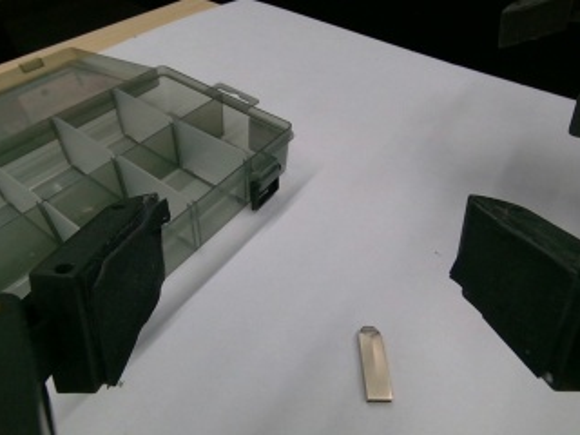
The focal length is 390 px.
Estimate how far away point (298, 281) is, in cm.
23.3
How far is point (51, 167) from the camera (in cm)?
27.8
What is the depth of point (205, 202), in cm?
22.1
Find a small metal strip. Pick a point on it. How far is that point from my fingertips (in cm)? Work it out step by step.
Where the fingertips would meet: pixel (321, 224), depth ~ 11.2 cm
Small metal strip: pixel (370, 338), depth ~ 20.7 cm
Ahead = object depth - fingertip depth = 20.7 - 11.2 = 9.5 cm
Right of the fingertips ~ 3.4 cm
Down from the fingertips ~ 6.1 cm
Distance = sqrt(ahead**2 + right**2 + down**2) = sqrt(9.5**2 + 3.4**2 + 6.1**2) = 11.8 cm
